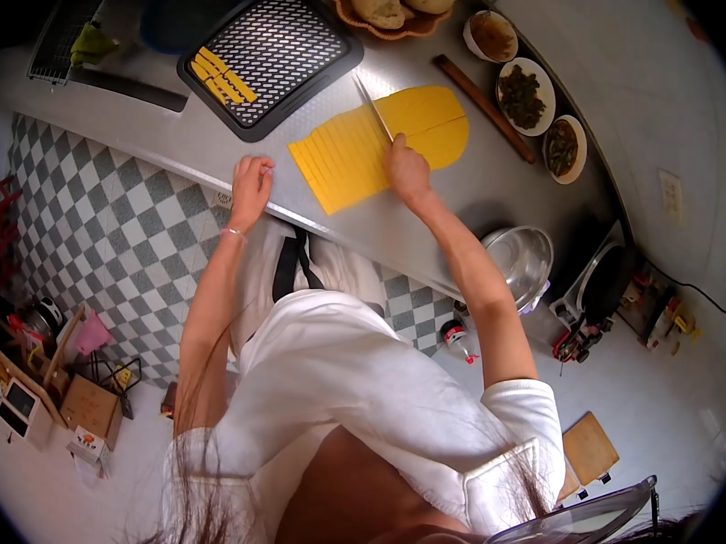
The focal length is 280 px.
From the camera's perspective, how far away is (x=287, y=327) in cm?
34.6

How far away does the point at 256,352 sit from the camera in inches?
13.57

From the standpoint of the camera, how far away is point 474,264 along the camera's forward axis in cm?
36.1

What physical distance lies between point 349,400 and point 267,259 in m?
0.352

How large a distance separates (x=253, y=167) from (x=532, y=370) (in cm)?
49.3

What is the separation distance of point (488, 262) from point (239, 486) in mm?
380

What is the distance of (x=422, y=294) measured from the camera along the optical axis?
1.691 meters

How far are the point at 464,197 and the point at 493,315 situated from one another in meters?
0.357

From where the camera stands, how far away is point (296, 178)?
47.4 centimetres

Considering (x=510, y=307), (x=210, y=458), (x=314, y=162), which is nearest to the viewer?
(x=210, y=458)

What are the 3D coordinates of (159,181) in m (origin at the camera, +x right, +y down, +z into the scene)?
(-0.964, -0.435, 1.020)

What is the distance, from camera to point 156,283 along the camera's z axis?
51.53 inches

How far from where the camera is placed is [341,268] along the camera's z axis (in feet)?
1.636

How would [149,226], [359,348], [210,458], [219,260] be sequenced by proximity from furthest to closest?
1. [149,226]
2. [219,260]
3. [359,348]
4. [210,458]

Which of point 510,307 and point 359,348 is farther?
point 510,307

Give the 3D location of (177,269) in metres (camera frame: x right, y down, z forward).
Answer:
(-1.016, -0.012, 1.287)

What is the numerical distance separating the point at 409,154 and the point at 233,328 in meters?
0.415

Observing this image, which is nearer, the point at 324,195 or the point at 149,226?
the point at 324,195

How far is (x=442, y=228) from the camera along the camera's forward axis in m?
0.385

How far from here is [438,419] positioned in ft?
0.662

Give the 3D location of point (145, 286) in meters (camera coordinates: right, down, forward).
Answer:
(-1.301, 0.086, 1.300)

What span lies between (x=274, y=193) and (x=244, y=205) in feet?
0.303

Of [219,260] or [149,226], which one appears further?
[149,226]
